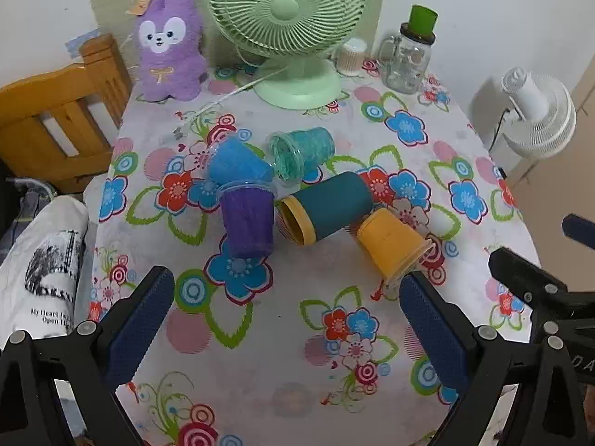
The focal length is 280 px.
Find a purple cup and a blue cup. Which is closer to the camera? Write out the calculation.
Purple cup: at (248, 203), depth ≈ 31.9 cm
Blue cup: at (235, 161), depth ≈ 35.8 cm
Comparison: 31.9 < 35.8
Closer to the camera: purple cup
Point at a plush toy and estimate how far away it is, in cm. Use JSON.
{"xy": [173, 64], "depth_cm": 44.3}
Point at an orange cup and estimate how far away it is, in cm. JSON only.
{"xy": [393, 245], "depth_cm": 30.0}
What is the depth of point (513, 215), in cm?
38.7
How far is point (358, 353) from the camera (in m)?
0.286
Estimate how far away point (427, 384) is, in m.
0.257
